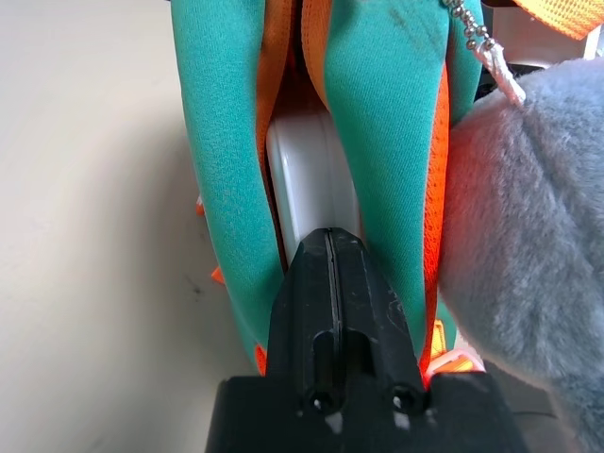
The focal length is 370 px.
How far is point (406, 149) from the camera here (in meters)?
0.095

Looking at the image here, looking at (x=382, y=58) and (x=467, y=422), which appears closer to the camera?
(x=467, y=422)

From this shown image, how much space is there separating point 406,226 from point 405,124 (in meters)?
0.028

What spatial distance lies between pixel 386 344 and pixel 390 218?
1.61 inches

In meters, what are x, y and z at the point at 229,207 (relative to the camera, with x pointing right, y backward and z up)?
(-0.021, -0.106, 0.006)

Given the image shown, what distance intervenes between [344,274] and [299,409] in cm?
3.9

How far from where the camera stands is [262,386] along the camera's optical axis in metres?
0.061

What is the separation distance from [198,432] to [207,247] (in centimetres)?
13.2

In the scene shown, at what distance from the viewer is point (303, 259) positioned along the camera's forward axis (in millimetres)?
98

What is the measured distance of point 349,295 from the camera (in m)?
0.084

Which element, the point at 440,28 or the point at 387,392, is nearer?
the point at 387,392

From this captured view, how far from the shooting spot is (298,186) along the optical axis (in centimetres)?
11.2

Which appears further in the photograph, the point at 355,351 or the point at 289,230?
the point at 289,230

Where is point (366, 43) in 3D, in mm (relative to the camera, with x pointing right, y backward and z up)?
(16, -90, 45)

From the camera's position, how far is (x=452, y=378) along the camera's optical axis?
6.3cm

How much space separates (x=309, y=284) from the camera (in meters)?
0.088

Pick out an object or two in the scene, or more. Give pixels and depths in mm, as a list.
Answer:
- white pencil case (302,174): 112 mm

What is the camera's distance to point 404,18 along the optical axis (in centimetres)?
8.8
